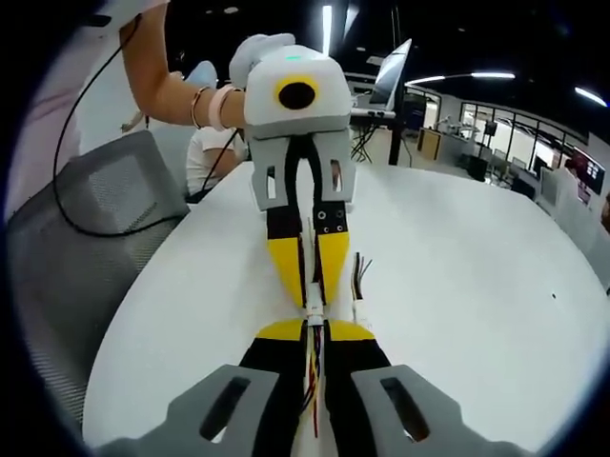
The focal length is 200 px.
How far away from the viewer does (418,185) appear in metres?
0.411

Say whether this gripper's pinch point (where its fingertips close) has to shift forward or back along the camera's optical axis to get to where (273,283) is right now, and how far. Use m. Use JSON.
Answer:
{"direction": "forward", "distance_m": 0.056}

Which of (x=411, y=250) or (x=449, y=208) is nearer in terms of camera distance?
(x=411, y=250)

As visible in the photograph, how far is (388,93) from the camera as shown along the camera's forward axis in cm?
42.6

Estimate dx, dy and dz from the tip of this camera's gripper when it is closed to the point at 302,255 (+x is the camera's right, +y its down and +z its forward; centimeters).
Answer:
(-1.8, -3.8, 1.8)

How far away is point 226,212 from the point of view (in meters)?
0.292

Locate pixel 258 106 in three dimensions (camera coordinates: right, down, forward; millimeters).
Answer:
(-32, -76, 102)

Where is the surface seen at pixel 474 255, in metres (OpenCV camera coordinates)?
(0.225, 0.033, 0.210)

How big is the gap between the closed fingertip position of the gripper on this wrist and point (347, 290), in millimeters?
54

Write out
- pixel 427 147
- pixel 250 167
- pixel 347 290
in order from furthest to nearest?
1. pixel 427 147
2. pixel 250 167
3. pixel 347 290

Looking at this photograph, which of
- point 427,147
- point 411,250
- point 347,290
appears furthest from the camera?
point 427,147

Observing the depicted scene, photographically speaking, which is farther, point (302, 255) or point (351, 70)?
point (351, 70)

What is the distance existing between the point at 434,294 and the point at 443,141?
4697mm

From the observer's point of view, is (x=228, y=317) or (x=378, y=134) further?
(x=378, y=134)

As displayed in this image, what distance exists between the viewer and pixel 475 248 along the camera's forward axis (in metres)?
0.224

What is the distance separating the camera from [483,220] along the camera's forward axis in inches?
11.51

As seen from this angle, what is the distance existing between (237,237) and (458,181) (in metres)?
0.613

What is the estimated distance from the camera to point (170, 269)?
0.188 meters

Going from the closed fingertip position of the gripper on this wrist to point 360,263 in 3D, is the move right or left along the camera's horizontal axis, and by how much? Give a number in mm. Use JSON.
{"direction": "right", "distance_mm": 41}

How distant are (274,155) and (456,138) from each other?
4935mm

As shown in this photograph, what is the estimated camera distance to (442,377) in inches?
3.84

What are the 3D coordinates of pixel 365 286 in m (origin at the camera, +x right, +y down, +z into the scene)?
(0.051, 0.052, 0.182)

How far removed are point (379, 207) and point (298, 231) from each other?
21.1 centimetres

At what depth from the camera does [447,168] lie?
332.7 cm

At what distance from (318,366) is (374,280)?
0.106 m

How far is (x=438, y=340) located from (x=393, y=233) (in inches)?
6.07

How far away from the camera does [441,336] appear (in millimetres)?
128
